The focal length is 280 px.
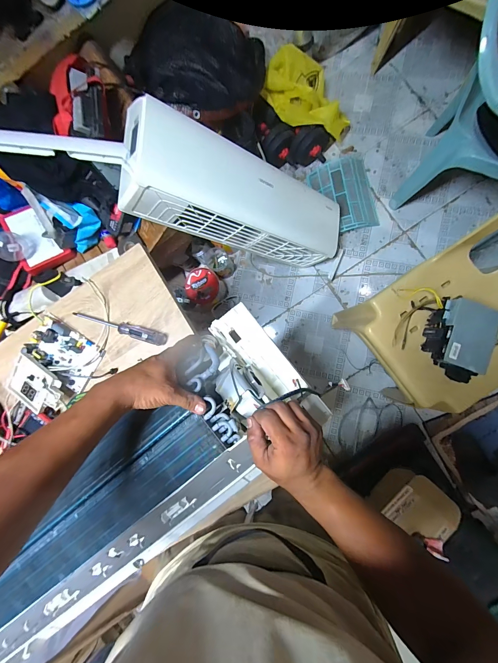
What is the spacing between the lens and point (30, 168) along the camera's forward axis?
2.904 ft

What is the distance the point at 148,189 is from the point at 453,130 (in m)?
0.944

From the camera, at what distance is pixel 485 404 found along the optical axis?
1.179 m

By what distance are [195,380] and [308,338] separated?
912 mm

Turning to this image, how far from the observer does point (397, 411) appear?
1.228 meters

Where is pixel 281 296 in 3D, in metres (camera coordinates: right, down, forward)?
(0.152, -0.166, 1.315)

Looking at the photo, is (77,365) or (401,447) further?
(401,447)

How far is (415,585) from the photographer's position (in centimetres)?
32.4

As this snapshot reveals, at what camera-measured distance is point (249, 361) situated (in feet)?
1.900

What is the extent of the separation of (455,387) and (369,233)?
2.593 ft

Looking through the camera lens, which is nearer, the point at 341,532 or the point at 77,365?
the point at 341,532

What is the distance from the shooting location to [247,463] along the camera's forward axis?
16.92 inches

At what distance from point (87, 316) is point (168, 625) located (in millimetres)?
577

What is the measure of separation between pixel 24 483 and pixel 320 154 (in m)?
1.451

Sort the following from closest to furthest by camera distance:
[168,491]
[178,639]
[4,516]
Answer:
[178,639] < [4,516] < [168,491]

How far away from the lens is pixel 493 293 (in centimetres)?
75.9

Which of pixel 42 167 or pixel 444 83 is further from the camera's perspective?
pixel 444 83

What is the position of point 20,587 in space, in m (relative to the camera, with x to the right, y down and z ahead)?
(-0.372, 0.417, 0.456)

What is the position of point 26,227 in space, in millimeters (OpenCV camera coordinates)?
(-803, -376, 1012)

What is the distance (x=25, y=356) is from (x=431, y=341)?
1004 millimetres

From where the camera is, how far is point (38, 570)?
45.6 centimetres

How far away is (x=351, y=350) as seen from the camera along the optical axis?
1.261 meters

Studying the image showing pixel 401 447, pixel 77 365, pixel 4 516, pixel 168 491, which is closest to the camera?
pixel 4 516
